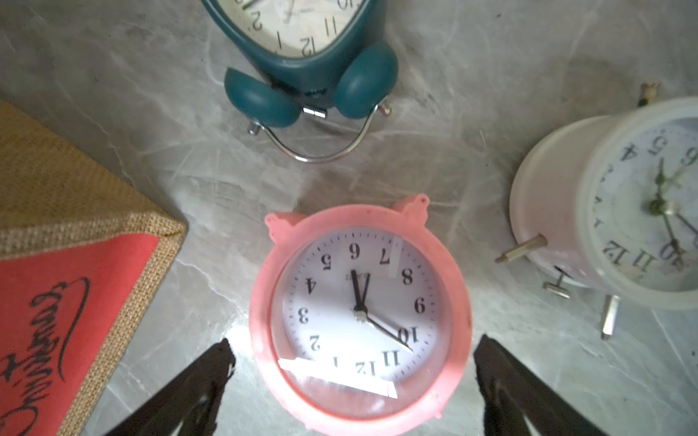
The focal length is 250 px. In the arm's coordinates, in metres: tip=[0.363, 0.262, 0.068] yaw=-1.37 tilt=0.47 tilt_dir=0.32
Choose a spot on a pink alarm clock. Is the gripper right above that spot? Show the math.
Pink alarm clock: at (359, 313)
Where the gripper would land: (351, 329)
Error right in the image ≈ 0.005 m
Error up in the image ≈ 0.007 m
Image right, in the arm's axes = (cos(yaw), sin(yaw)) = (cos(-1.37), sin(-1.37)) = (0.199, -0.980)
Image up, in the arm's axes = (-sin(yaw), cos(yaw)) = (0.980, 0.199)
Move = error right · image right + error up · image up = 0.005 · (0.199, -0.980) + 0.007 · (0.980, 0.199) = (0.008, -0.004) m
Target = tip + move = (0.363, 0.262) + (0.008, -0.004) = (0.371, 0.258) m
Length of the move = √(0.008² + (-0.004)²) = 0.009 m
Lined up (within 0.02 m)? 0.009 < 0.02, so yes
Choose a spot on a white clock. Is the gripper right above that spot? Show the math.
White clock: at (604, 203)
Where the gripper would land: (351, 329)
Error right in the image ≈ 0.114 m
Error up in the image ≈ 0.057 m
Image right, in the arm's axes = (cos(yaw), sin(yaw)) = (cos(-1.37), sin(-1.37)) = (0.199, -0.980)
Image up, in the arm's axes = (-sin(yaw), cos(yaw)) = (0.980, 0.199)
Move = error right · image right + error up · image up = 0.114 · (0.199, -0.980) + 0.057 · (0.980, 0.199) = (0.079, -0.100) m
Target = tip + move = (0.363, 0.262) + (0.079, -0.100) = (0.442, 0.162) m
Length of the move = √(0.079² + (-0.100)²) = 0.127 m
Lined up (within 0.02 m)? 0.127 ≥ 0.02, so no
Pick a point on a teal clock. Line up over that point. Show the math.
Teal clock: at (313, 56)
Where the gripper would land: (351, 329)
Error right in the image ≈ -0.015 m
Error up in the image ≈ 0.111 m
Image right, in the arm's axes = (cos(yaw), sin(yaw)) = (cos(-1.37), sin(-1.37)) = (0.199, -0.980)
Image up, in the arm's axes = (-sin(yaw), cos(yaw)) = (0.980, 0.199)
Move = error right · image right + error up · image up = -0.015 · (0.199, -0.980) + 0.111 · (0.980, 0.199) = (0.106, 0.037) m
Target = tip + move = (0.363, 0.262) + (0.106, 0.037) = (0.469, 0.299) m
Length of the move = √(0.106² + 0.037²) = 0.112 m
Lined up to begin with (within 0.02 m)? 0.112 ≥ 0.02, so no
